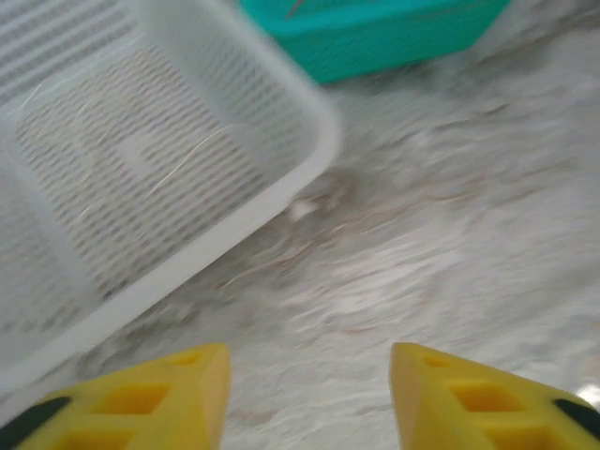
Query: Which side of the image centre is crowded by the white basket at (x=161, y=133), right or left?
Result: left
Query: To drag the white basket at (x=161, y=133) away from the centre of the photo, which way should it be pulled, right or left?
Result: left
